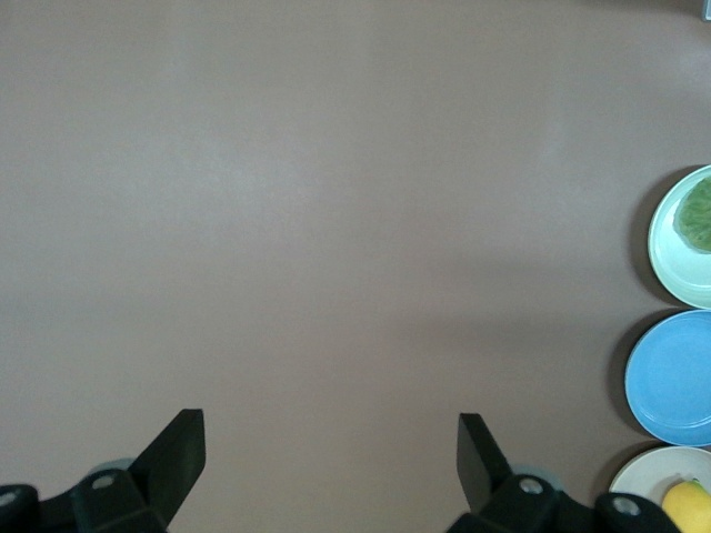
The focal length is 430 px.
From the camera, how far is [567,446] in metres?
0.633

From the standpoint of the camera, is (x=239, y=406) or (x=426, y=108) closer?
(x=426, y=108)

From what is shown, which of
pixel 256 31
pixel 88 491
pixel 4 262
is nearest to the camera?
pixel 88 491

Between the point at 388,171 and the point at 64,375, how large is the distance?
0.559 meters

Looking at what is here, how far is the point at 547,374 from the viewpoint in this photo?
62.1 cm

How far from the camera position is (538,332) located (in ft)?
2.012

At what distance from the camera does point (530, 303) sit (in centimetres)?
60.9

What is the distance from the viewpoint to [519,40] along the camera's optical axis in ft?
1.862

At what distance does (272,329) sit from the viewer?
0.618m

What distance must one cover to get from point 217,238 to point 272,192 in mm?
102

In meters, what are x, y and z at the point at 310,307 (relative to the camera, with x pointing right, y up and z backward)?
(-0.069, -0.051, -0.613)

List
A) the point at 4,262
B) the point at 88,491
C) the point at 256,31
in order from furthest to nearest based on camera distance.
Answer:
the point at 4,262
the point at 256,31
the point at 88,491

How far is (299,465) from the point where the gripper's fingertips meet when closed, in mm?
536

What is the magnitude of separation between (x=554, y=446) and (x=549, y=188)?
0.379m

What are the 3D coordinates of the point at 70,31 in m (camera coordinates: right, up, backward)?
(-0.387, 0.322, -0.574)

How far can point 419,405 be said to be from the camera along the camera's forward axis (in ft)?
2.063

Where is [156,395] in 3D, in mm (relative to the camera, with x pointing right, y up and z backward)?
(-300, -184, -633)

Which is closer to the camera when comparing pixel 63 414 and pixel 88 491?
pixel 88 491

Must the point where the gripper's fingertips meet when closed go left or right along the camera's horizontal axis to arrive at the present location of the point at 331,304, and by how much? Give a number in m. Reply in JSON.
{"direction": "left", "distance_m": 0.029}

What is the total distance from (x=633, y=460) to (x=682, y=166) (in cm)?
42.2

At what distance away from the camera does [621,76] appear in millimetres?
571

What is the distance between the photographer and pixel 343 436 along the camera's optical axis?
0.636m

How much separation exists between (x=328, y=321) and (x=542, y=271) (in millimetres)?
310

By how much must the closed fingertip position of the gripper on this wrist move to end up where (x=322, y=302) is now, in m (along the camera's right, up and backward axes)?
(-0.041, 0.018, -0.448)

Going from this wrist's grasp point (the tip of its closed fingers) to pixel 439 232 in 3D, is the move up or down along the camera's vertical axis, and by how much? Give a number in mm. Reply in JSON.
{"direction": "up", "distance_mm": 116}

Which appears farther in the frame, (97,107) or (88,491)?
(97,107)

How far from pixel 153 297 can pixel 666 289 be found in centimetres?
72.9
